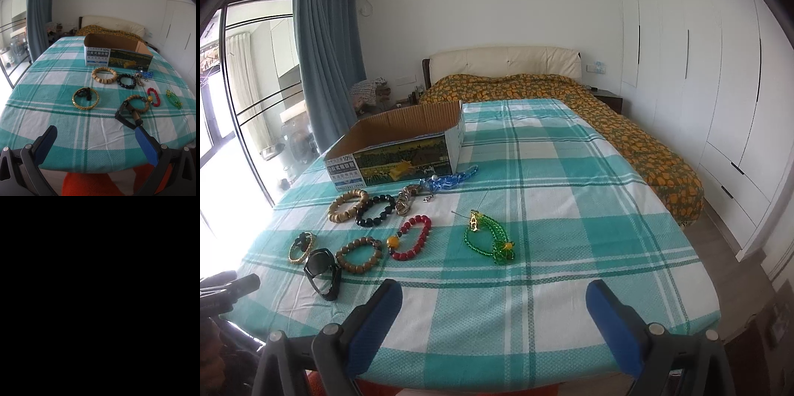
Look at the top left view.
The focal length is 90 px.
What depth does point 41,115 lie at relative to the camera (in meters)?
0.19

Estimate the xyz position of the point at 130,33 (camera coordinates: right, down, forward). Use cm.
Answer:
(82.6, -164.1, 183.5)

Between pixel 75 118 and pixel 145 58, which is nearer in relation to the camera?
pixel 75 118

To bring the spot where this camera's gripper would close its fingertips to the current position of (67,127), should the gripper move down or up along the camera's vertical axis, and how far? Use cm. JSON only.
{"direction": "down", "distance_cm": 2.5}

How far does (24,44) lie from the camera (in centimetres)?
123.0

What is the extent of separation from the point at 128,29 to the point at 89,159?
2.61 m

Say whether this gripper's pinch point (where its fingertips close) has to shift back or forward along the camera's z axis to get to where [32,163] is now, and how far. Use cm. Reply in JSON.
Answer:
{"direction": "back", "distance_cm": 8.7}

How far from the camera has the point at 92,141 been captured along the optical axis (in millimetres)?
169

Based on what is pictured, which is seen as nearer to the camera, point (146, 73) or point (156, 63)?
point (146, 73)

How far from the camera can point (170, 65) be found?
495mm

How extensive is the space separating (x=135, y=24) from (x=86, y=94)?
2.60 m

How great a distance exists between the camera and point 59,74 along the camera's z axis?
29.5 centimetres

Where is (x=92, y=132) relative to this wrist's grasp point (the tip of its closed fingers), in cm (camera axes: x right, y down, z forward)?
(-0.7, 3.4, 5.3)

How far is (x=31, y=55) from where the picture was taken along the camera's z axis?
1296 millimetres

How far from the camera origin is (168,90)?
0.924 ft

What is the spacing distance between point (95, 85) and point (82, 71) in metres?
0.08

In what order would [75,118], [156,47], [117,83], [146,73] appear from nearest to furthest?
1. [75,118]
2. [117,83]
3. [146,73]
4. [156,47]

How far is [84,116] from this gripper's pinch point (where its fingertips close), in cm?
8.1

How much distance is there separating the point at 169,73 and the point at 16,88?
74.5 centimetres

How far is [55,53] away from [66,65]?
0.552 feet

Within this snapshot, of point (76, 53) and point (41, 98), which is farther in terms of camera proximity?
point (76, 53)

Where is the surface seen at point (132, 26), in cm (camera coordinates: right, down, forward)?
(90.1, -184.2, 173.7)

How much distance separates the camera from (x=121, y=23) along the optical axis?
170.1 cm

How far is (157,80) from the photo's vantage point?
342 millimetres

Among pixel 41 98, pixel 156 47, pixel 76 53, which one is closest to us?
pixel 41 98

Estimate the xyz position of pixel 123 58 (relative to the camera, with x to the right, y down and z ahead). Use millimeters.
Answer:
(97, -149, 318)

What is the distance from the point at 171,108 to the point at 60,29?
2633 mm
